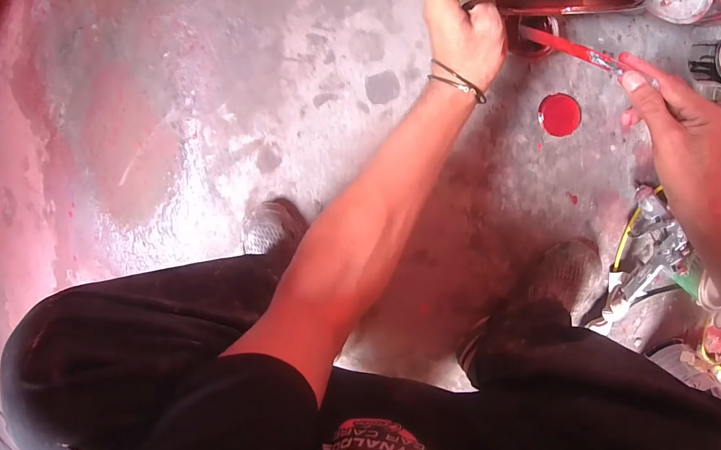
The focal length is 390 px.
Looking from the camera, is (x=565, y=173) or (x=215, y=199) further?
(x=215, y=199)

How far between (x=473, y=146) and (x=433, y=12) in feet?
0.78

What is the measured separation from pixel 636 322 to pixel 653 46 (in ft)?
1.53

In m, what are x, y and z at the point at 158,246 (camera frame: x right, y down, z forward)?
(-0.381, 0.037, 0.654)

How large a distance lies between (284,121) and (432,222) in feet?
0.84

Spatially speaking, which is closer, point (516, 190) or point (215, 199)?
point (516, 190)

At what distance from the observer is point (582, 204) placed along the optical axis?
0.48 m

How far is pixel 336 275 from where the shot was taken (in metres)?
0.31

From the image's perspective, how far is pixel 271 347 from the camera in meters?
0.26

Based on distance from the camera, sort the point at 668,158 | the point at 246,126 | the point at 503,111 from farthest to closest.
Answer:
the point at 246,126 > the point at 503,111 > the point at 668,158

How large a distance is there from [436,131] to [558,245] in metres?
0.31

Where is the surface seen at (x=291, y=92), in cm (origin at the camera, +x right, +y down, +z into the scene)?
(-10.2, -18.5, 52.1)

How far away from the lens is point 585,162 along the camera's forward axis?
0.47 meters

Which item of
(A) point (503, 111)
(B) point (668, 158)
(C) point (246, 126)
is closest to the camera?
(B) point (668, 158)

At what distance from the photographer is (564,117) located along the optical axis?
0.45m

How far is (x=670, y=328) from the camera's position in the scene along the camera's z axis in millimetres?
525

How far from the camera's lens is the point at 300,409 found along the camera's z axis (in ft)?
0.77

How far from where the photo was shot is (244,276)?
1.491 ft

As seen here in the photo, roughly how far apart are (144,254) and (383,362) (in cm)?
49.0

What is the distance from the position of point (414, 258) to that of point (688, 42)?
0.55 m

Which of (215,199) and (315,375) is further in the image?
(215,199)

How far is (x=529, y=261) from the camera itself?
0.53 metres

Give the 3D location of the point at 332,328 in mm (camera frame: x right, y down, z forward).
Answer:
(-24, 83, 304)
